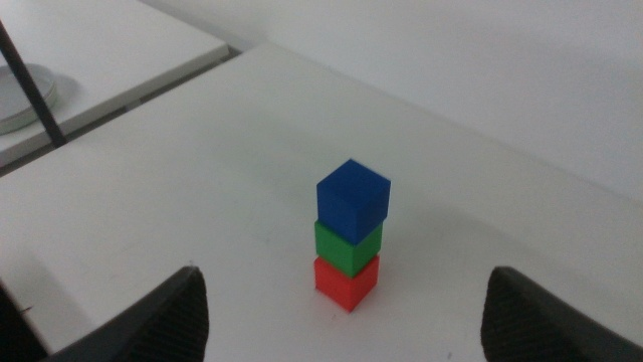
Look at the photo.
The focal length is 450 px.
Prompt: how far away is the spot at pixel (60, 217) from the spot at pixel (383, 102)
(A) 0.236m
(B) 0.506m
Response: B

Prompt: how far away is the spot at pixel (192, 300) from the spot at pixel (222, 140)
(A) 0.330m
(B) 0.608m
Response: B

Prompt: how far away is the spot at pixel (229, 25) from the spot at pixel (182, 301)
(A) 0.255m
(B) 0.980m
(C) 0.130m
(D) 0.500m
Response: B

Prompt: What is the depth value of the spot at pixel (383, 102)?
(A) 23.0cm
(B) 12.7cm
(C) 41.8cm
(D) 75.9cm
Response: D

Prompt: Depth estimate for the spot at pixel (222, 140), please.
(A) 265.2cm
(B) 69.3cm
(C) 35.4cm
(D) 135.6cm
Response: B

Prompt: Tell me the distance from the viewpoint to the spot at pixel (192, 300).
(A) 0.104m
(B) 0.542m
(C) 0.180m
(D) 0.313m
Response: A

